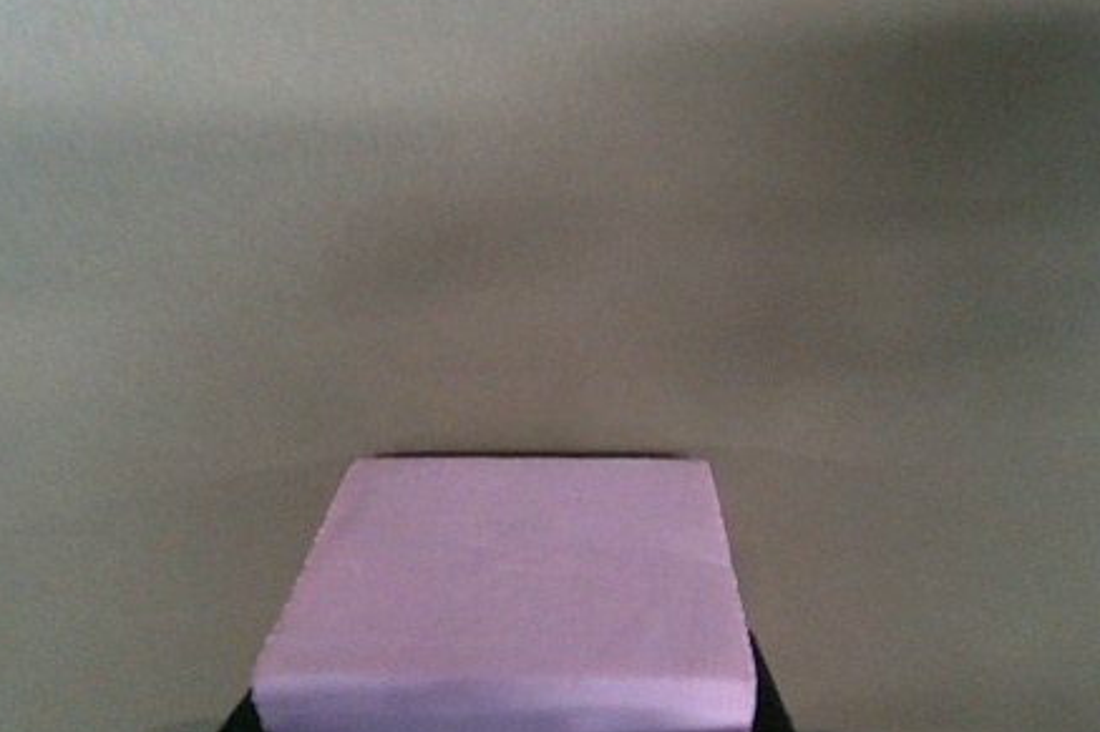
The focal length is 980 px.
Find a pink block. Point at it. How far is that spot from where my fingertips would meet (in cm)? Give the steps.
Where the fingertips would meet: at (525, 701), depth: about 16.4 cm
Pink block: at (504, 675), depth: about 11.6 cm
Forward = object depth - fingertip depth = 11.6 - 16.4 = -4.8 cm
Right of the fingertips: about 0.1 cm
Down from the fingertips: about -2.1 cm
Straight-line distance = sqrt(forward^2 + right^2 + down^2) = sqrt((-4.8)^2 + 0.1^2 + (-2.1)^2) = 5.2 cm
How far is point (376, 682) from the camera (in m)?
0.115
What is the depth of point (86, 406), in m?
0.166
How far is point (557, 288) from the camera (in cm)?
16.1
